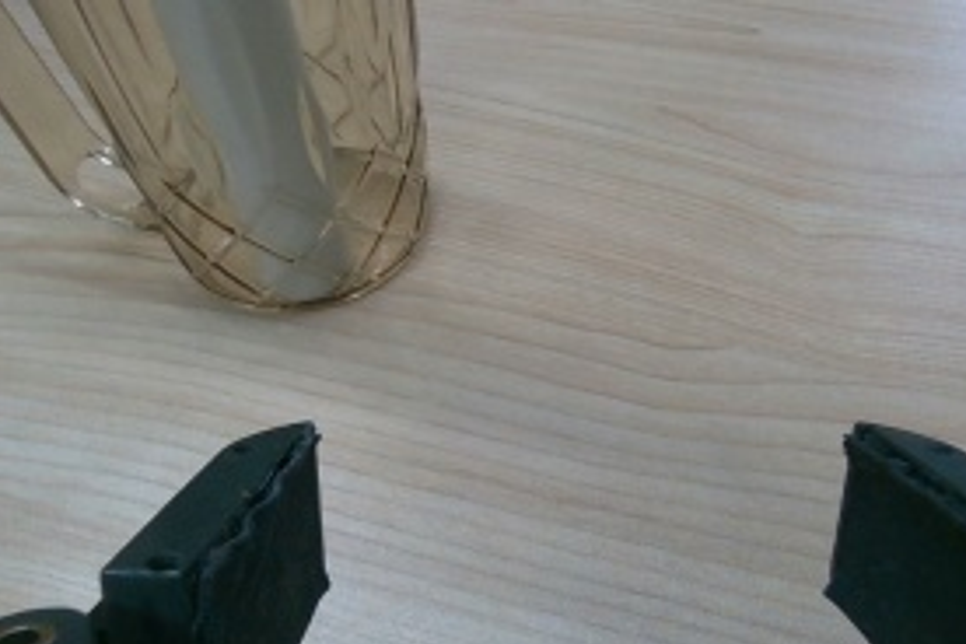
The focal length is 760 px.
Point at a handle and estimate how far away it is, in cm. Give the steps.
Position in the image: (26, 82)
Opposite edges: (16, 130), (63, 94)
Apparent size = sqrt((63 - 16)^2 + (130 - 94)^2) = 59 px
True size ≈ 1.5 cm
Distance from the camera = focal length * true size / apparent size = 760 * 1.5 / 59 = 19.3 cm
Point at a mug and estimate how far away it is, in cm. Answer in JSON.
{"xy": [253, 99], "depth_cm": 15.2}
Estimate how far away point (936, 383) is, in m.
0.177
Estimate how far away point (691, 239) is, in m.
0.207
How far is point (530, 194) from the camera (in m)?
0.219
